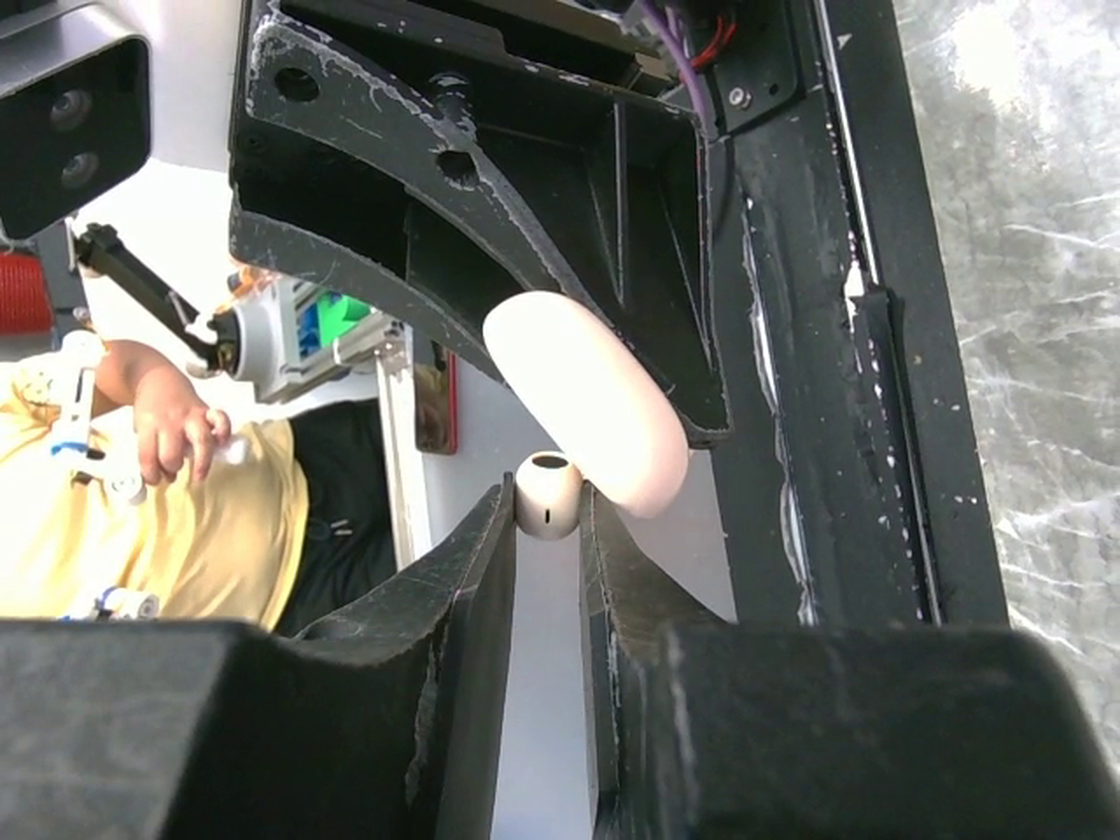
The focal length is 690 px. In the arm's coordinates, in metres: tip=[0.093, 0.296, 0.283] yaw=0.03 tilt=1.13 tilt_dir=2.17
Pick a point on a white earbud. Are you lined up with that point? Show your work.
White earbud: at (550, 482)
Going straight down, the gripper lands at: (989, 452)
Offset right in the image ≈ 0.008 m (as if seen from straight overhead; perspective puts the point's pixel left of the landing spot)
Offset up in the image ≈ 0.005 m (as if seen from straight overhead; perspective puts the point's pixel below the landing spot)
Image right, in the arm's axes = (cos(yaw), sin(yaw)) = (cos(0.03), sin(0.03)) = (1.000, 0.030)
Image up, in the arm's axes = (-sin(yaw), cos(yaw)) = (-0.030, 1.000)
Move = offset right × image right + offset up × image up = 0.008 × (1.000, 0.030) + 0.005 × (-0.030, 1.000) = (0.008, 0.005) m
New position = tip + move = (0.093, 0.296) + (0.008, 0.005) = (0.101, 0.301) m
Length of the move = √(0.008² + 0.005²) = 0.009 m
Lined up (within 0.02 m)? 0.009 < 0.02, so yes
